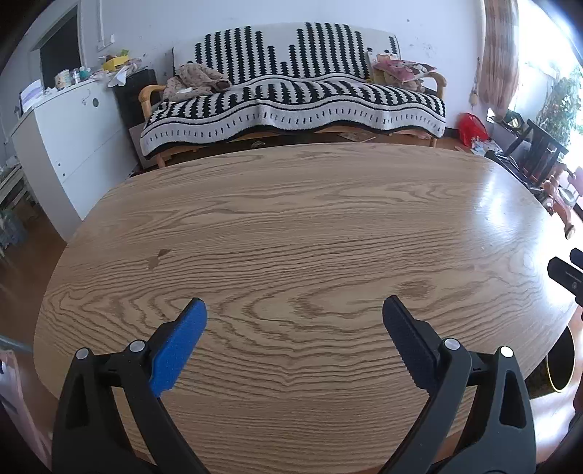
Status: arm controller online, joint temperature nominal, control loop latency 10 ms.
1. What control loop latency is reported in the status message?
The reported control loop latency is 10 ms.
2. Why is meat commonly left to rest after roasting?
Resting allows the juices to redistribute, so that less liquid is lost when the meat is carved.
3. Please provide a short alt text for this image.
Robot grippers over an empty wood-grain table
4. What's the range from the camera to the wooden desk @ 292,226? Tell me briefly.
The depth is 29.3 centimeters.
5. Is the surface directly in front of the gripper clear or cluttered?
Clear, with nothing on it
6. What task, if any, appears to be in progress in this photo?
No particular task is evident, as the grippers are simply positioned over an empty surface.
